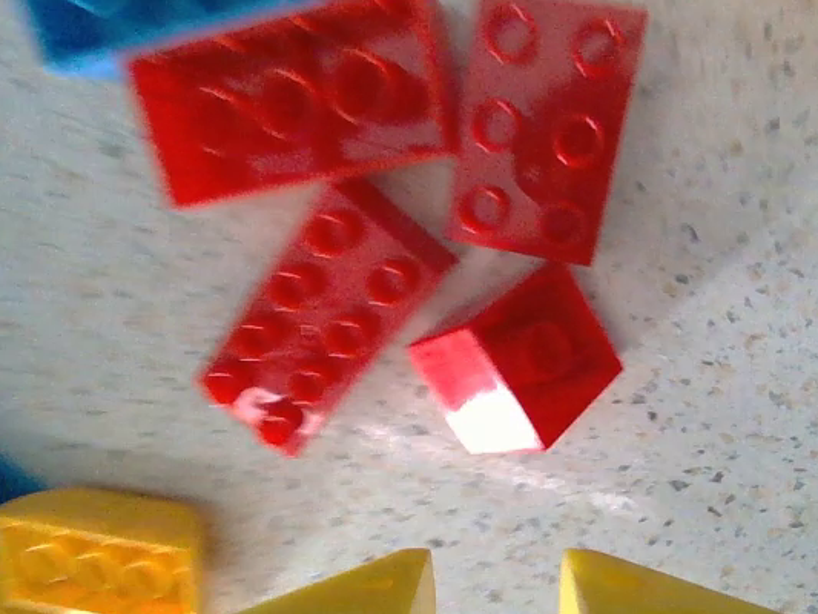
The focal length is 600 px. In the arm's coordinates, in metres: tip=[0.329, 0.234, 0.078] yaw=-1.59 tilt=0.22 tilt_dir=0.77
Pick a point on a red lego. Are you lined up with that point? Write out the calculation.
Red lego: at (359, 266)
Spot straight below the gripper: (524, 459)
Offset right in the picture ~ -0.037 m
Offset up in the picture ~ 0.040 m
Picture right, in the arm's axes = (cos(yaw), sin(yaw)) = (cos(-1.59), sin(-1.59)) = (-0.019, -1.000)
Picture up, in the arm's axes = (-sin(yaw), cos(yaw)) = (1.000, -0.019)
Move = offset right * picture right + offset up * picture up = -0.037 * (-0.019, -1.000) + 0.040 * (1.000, -0.019) = (0.041, 0.036) m
Goal = tip + move = (0.329, 0.234) + (0.041, 0.036) = (0.370, 0.270) m
Length of the move = sqrt(0.041**2 + 0.036**2) = 0.055 m
Lined up (within 0.02 m)? 0.055 >= 0.02, so no
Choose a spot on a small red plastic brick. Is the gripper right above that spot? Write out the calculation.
Small red plastic brick: at (513, 372)
Spot straight below the gripper: (524, 459)
Offset right in the picture ~ -0.002 m
Offset up in the picture ~ 0.020 m
Picture right, in the arm's axes = (cos(yaw), sin(yaw)) = (cos(-1.59), sin(-1.59)) = (-0.019, -1.000)
Picture up, in the arm's axes = (-sin(yaw), cos(yaw)) = (1.000, -0.019)
Move = offset right * picture right + offset up * picture up = -0.002 * (-0.019, -1.000) + 0.020 * (1.000, -0.019) = (0.020, 0.002) m
Goal = tip + move = (0.329, 0.234) + (0.020, 0.002) = (0.349, 0.236) m
Length of the move = sqrt(0.020**2 + 0.002**2) = 0.02010 m
Lined up (within 0.02 m)? 0.02010 >= 0.02, so no
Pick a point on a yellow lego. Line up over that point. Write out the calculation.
Yellow lego: at (111, 557)
Spot straight below the gripper: (524, 459)
Offset right in the picture ~ -0.121 m
Offset up in the picture ~ -0.046 m
Picture right, in the arm's axes = (cos(yaw), sin(yaw)) = (cos(-1.59), sin(-1.59)) = (-0.019, -1.000)
Picture up, in the arm's axes = (-sin(yaw), cos(yaw)) = (1.000, -0.019)
Move = offset right * picture right + offset up * picture up = -0.121 * (-0.019, -1.000) + (-0.046) * (1.000, -0.019) = (-0.044, 0.122) m
Goal = tip + move = (0.329, 0.234) + (-0.044, 0.122) = (0.285, 0.356) m
Length of the move = sqrt((-0.044)**2 + 0.122**2) = 0.130 m
Lined up before the move (within 0.02 m)? 0.130 >= 0.02, so no
